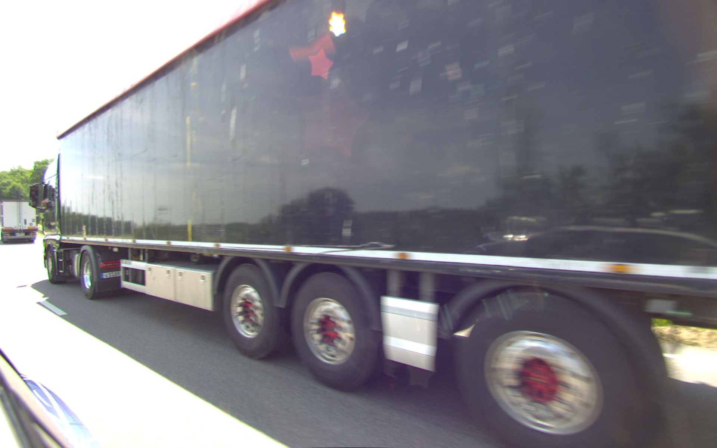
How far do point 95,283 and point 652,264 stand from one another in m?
9.12

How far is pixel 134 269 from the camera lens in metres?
6.44

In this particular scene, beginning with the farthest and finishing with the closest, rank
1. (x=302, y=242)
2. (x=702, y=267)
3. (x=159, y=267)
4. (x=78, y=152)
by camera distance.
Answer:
(x=78, y=152) → (x=159, y=267) → (x=302, y=242) → (x=702, y=267)

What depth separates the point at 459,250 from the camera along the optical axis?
2429 mm

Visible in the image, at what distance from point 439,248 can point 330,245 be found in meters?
1.04

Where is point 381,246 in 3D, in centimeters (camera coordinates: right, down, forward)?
(22, 18, 286)

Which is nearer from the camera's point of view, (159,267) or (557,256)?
(557,256)

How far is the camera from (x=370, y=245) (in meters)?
2.95

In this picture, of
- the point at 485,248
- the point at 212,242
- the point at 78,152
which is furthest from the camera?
the point at 78,152

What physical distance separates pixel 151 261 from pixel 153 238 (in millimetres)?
1239

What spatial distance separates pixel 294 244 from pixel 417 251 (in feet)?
4.40

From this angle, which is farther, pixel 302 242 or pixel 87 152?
pixel 87 152

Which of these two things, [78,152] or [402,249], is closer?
[402,249]

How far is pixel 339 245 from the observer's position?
3168mm

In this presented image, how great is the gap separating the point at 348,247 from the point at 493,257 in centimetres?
120

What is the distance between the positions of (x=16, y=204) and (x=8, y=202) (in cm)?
56

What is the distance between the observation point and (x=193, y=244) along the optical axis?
488 cm

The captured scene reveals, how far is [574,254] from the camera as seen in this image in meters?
2.06

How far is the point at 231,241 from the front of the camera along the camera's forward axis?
4.17 m

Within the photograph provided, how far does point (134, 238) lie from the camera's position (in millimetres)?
6081

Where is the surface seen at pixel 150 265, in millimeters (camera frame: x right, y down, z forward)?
(-3588, 740, 6594)

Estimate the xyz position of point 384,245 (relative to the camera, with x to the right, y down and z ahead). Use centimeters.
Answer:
(24, 17, 286)

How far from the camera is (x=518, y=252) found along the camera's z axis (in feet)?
7.25
